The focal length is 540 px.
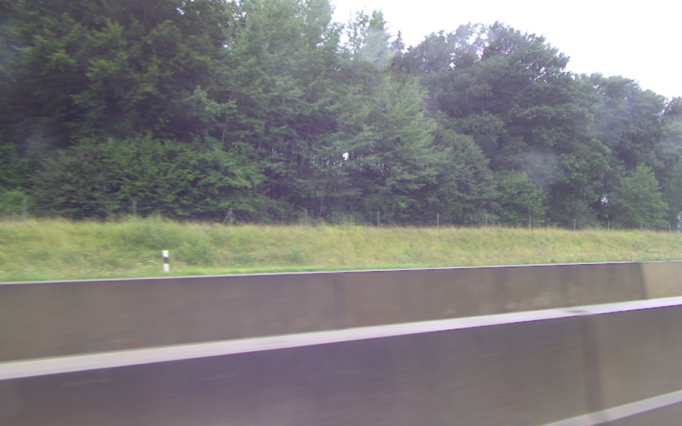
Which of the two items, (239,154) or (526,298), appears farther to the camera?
(239,154)

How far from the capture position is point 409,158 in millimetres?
47513

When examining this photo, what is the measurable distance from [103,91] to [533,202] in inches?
1682

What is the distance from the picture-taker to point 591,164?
2438 inches

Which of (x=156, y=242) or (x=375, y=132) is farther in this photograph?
(x=375, y=132)

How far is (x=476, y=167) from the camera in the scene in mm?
54677

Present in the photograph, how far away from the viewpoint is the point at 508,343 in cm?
317

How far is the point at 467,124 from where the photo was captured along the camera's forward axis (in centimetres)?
6164

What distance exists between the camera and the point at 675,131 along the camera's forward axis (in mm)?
78591

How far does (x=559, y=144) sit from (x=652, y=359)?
66688 mm

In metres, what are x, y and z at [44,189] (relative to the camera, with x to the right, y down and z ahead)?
(-18.63, -1.44, 33.07)

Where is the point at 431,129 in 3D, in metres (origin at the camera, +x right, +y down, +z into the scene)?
(9.08, -8.14, 54.58)

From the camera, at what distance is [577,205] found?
215 feet

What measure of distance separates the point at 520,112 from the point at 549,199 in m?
10.4

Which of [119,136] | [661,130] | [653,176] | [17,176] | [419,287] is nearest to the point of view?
[419,287]

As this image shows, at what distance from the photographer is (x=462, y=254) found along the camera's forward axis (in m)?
33.6

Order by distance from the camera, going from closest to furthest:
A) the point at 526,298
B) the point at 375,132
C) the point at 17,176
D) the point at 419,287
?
the point at 419,287, the point at 526,298, the point at 17,176, the point at 375,132

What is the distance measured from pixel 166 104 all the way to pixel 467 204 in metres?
30.0

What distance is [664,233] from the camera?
167ft

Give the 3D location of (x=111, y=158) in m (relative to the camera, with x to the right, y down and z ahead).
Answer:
(-15.39, -3.47, 35.40)

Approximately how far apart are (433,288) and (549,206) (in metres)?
60.1

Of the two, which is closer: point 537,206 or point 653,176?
point 537,206

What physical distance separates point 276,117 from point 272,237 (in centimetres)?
1740
